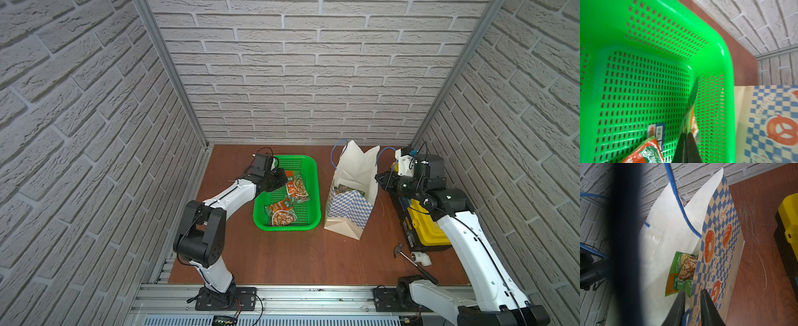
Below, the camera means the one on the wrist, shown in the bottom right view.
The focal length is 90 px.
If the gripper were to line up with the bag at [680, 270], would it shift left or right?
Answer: Left
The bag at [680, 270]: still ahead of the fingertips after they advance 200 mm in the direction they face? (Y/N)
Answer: N
